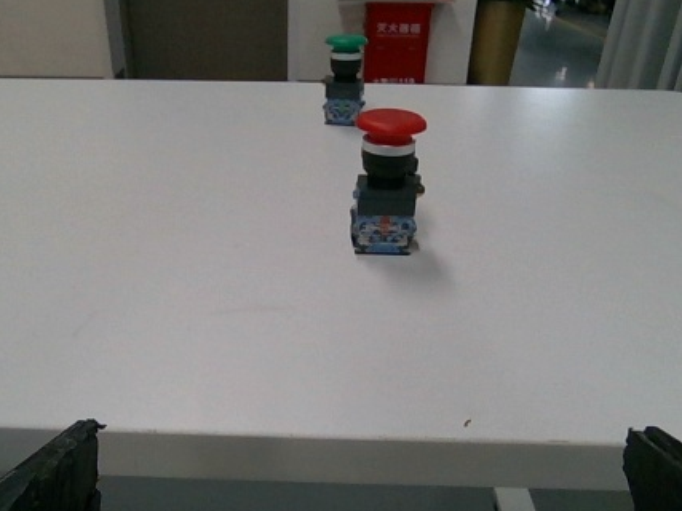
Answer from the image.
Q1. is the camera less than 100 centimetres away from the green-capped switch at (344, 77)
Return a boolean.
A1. True

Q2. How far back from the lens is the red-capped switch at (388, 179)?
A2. 35.4 centimetres.

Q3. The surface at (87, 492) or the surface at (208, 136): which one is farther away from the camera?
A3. The surface at (208, 136).

